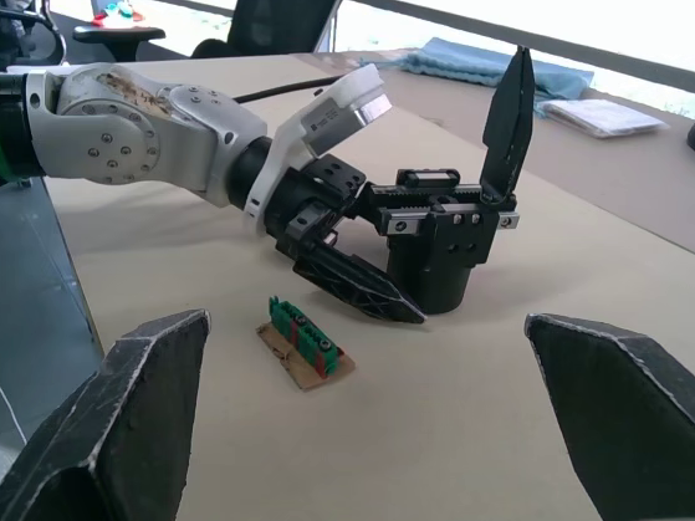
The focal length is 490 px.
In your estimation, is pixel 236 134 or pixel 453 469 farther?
pixel 236 134

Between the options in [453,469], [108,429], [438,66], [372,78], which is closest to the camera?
[108,429]

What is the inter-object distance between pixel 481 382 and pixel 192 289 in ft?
0.540

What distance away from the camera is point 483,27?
1082 millimetres

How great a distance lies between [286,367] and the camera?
0.765 ft

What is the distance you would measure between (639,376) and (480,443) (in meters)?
0.150

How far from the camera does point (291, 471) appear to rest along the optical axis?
0.616 ft

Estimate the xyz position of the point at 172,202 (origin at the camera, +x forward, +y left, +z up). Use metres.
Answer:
(0.361, 0.130, 0.043)

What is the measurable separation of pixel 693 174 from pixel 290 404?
0.501 metres

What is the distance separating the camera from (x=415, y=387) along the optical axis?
0.755 ft

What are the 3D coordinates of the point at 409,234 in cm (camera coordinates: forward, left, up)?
(25.4, -3.2, 1.3)

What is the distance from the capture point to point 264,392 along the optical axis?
8.69 inches

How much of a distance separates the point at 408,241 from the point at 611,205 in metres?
0.256

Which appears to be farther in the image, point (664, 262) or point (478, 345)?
point (664, 262)

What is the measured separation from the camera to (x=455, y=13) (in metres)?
1.135

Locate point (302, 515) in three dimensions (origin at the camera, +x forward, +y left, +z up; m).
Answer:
(0.174, 0.016, -0.092)

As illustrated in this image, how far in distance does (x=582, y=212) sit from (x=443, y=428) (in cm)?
27.4

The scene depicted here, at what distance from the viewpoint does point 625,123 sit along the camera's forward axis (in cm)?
60.4

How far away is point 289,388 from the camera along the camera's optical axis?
223 millimetres

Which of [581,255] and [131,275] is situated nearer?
[131,275]

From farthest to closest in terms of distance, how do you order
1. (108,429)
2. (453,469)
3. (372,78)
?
1. (372,78)
2. (453,469)
3. (108,429)

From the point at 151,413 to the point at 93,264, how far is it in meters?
0.251

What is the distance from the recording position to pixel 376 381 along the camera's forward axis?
0.232 meters
